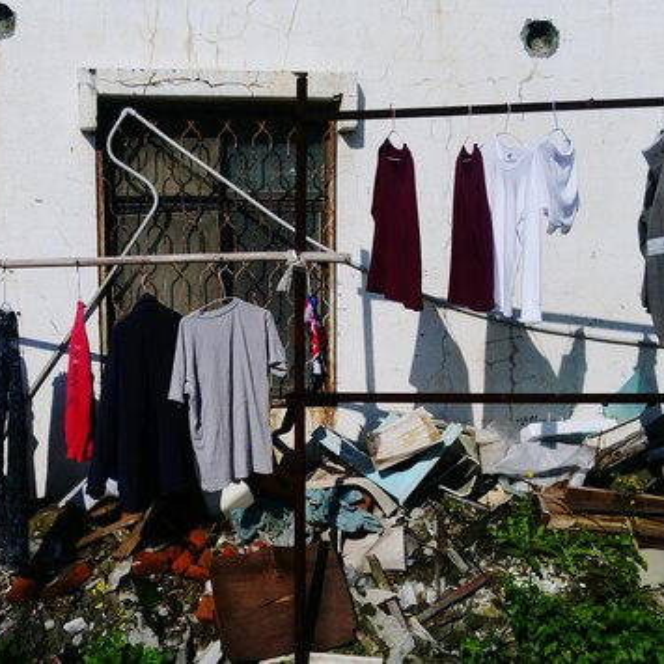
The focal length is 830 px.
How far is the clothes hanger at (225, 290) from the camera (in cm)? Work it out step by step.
Endpoints: (223, 264), (203, 311)
Physical span ~ 33.3 cm
Span in the image = sqrt((223 - 203)**2 + (311 - 264)**2) = 51 px
Distance = focal length * physical span / span in the image = 830 * 33.3 / 51 = 541.9 cm
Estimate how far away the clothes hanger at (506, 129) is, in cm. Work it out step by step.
Endpoints: (509, 102), (509, 146)
Physical span ~ 28.7 cm
Span in the image = 146 - 102 = 44 px
Distance = focal length * physical span / span in the image = 830 * 28.7 / 44 = 541.4 cm
